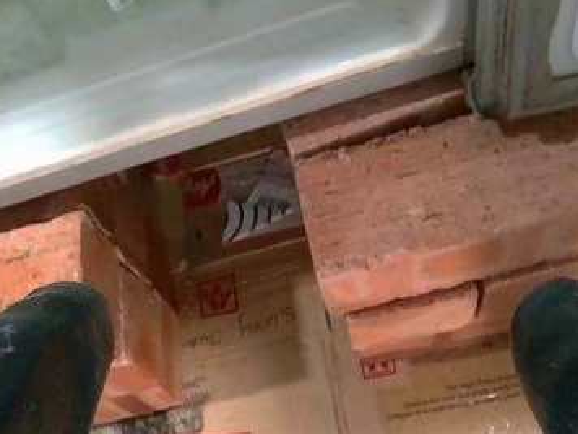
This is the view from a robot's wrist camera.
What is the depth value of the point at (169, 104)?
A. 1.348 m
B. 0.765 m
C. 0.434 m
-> C.
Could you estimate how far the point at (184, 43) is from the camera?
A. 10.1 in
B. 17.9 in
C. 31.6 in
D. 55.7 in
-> B.
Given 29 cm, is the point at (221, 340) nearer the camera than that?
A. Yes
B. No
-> B.
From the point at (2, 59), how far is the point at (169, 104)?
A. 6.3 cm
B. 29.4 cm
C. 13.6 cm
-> C.
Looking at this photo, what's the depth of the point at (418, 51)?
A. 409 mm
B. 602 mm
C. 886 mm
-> A.
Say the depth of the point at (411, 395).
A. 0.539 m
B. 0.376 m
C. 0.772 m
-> A.
